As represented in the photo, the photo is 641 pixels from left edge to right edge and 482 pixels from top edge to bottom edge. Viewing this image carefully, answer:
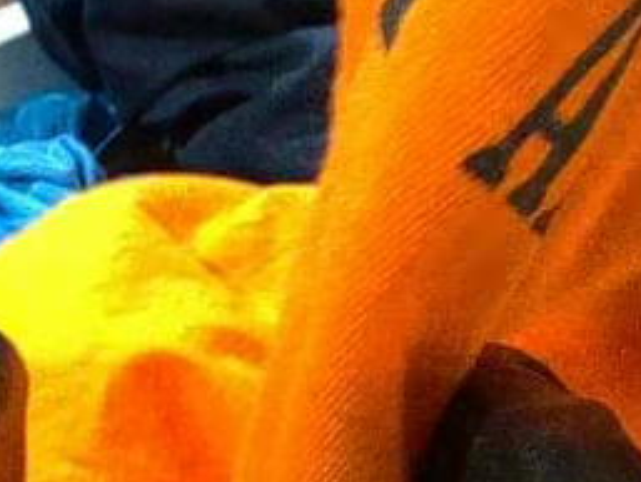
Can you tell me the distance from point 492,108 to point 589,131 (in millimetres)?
10

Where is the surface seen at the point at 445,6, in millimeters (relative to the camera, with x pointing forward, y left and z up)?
(67, -8, 15)

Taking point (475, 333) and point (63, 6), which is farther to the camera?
point (63, 6)

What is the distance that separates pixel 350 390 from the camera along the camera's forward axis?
73 millimetres

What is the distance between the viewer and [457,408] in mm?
91

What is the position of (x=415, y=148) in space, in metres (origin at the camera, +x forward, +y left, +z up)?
(0.069, -0.006, 0.006)

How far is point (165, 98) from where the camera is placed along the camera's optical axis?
0.389 metres

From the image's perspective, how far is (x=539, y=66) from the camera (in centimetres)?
6.8

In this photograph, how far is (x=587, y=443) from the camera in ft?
0.264

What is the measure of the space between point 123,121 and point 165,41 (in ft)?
0.134

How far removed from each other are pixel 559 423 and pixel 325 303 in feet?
0.077

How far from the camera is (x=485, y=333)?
81 mm

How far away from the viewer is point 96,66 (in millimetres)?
396

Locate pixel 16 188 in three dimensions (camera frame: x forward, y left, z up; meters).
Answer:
(0.365, 0.112, 0.020)

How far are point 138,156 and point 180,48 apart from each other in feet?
0.164

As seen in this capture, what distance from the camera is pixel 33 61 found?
0.441 meters

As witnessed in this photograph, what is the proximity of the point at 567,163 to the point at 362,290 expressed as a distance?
1.7cm

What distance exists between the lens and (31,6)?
407mm

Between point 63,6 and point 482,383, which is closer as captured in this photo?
point 482,383
